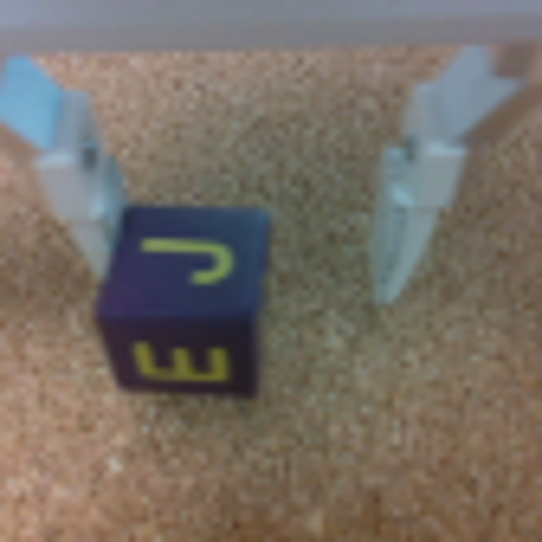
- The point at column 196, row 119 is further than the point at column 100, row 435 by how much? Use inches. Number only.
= 3.3
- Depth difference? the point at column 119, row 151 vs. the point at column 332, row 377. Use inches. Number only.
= 2.5
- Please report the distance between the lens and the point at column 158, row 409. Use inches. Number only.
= 8.2
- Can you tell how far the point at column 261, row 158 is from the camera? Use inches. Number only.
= 10.7
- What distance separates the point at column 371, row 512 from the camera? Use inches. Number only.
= 7.4
